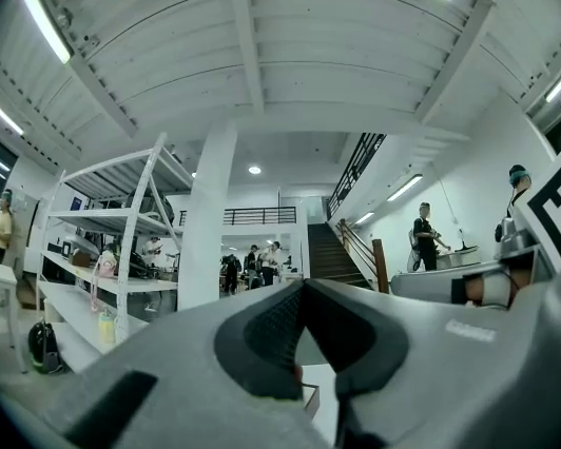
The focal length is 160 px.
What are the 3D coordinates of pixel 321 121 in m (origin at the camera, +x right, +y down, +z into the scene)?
(0.432, -1.128, 1.493)

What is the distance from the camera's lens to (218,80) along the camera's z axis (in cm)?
121.5

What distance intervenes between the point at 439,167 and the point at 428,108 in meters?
1.725

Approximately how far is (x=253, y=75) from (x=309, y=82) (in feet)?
1.955

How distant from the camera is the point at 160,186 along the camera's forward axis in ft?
4.373

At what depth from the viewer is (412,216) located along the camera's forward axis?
312.1 centimetres

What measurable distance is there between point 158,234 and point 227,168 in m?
0.903

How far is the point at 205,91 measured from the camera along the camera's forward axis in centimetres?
131.7

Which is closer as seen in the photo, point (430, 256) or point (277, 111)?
point (277, 111)

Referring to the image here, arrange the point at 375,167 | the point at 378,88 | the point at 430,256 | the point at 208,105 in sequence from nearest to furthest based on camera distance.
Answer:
the point at 378,88, the point at 208,105, the point at 430,256, the point at 375,167

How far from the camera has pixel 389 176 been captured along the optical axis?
2688 mm

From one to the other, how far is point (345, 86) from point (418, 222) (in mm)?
2463

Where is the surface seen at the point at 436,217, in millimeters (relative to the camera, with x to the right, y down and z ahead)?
(3163, -50, 2400)

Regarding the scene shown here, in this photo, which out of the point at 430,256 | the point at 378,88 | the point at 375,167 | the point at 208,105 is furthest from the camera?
the point at 375,167

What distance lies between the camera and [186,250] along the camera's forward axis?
3.718 ft

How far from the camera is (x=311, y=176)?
6.353 meters

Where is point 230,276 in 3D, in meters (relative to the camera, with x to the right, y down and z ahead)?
(-1.562, 1.636, 4.862)

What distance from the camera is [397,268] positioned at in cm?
382.0

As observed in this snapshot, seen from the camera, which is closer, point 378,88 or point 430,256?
point 378,88

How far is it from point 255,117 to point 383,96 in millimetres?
1509

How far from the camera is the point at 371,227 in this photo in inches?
194.48

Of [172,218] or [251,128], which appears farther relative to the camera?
[251,128]

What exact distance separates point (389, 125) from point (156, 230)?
2636 mm
